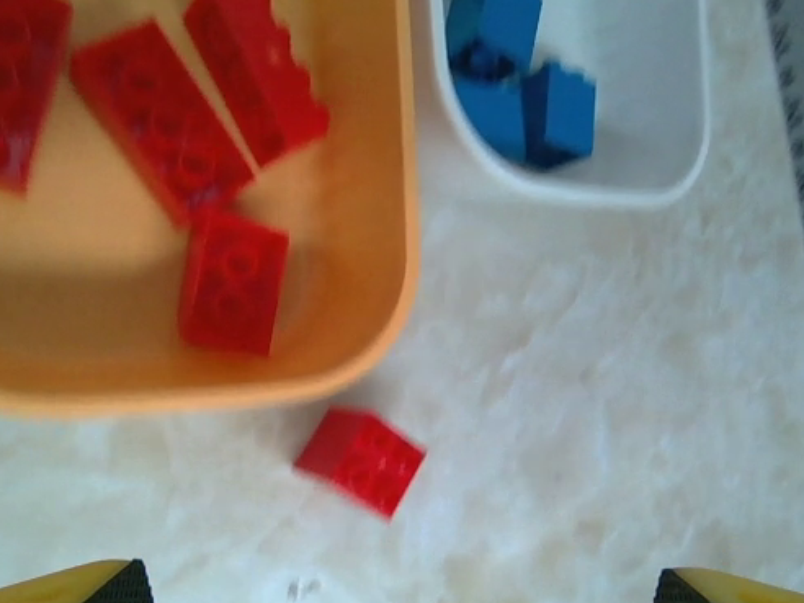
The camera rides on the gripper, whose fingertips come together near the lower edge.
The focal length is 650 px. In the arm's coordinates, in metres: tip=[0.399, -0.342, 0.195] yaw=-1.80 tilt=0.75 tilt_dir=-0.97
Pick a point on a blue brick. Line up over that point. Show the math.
Blue brick: pixel (559, 98)
Going straight down, the gripper lands at: (151, 479)
Offset right in the image ≈ 0.169 m
Offset up in the image ≈ 0.176 m
Image right, in the arm's axes = (cos(yaw), sin(yaw)) = (cos(-1.80), sin(-1.80)) = (-0.227, -0.974)
Image up, in the arm's axes = (-sin(yaw), cos(yaw)) = (0.974, -0.227)
Move = offset right * image right + offset up * image up = 0.169 * (-0.227, -0.974) + 0.176 * (0.974, -0.227) = (0.133, -0.205) m
Goal = tip + move = (0.399, -0.342) + (0.133, -0.205) = (0.532, -0.547) m
Distance to move = sqrt(0.133^2 + (-0.205)^2) = 0.244 m
Already lined up (within 0.02 m)? 0.244 >= 0.02, so no
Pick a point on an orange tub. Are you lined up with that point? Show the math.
Orange tub: pixel (33, 306)
Going straight down, the gripper lands at: (151, 479)
Offset right in the image ≈ -0.043 m
Offset up in the image ≈ 0.061 m
Image right, in the arm's axes = (cos(yaw), sin(yaw)) = (cos(-1.80), sin(-1.80)) = (-0.227, -0.974)
Image up, in the arm's axes = (-sin(yaw), cos(yaw)) = (0.974, -0.227)
Move = offset right * image right + offset up * image up = -0.043 * (-0.227, -0.974) + 0.061 * (0.974, -0.227) = (0.069, 0.028) m
Goal = tip + move = (0.399, -0.342) + (0.069, 0.028) = (0.468, -0.314) m
Distance to move = sqrt(0.069^2 + 0.028^2) = 0.074 m
Lined up (within 0.02 m)? 0.074 >= 0.02, so no
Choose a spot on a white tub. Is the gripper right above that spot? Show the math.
White tub: pixel (625, 22)
Going straight down, the gripper lands at: (151, 479)
Offset right in the image ≈ 0.225 m
Offset up in the image ≈ 0.236 m
Image right, in the arm's axes = (cos(yaw), sin(yaw)) = (cos(-1.80), sin(-1.80)) = (-0.227, -0.974)
Image up, in the arm's axes = (-sin(yaw), cos(yaw)) = (0.974, -0.227)
Move = offset right * image right + offset up * image up = 0.225 * (-0.227, -0.974) + 0.236 * (0.974, -0.227) = (0.179, -0.273) m
Goal = tip + move = (0.399, -0.342) + (0.179, -0.273) = (0.578, -0.615) m
Distance to move = sqrt(0.179^2 + (-0.273)^2) = 0.326 m
Lined up (within 0.02 m)? 0.326 >= 0.02, so no
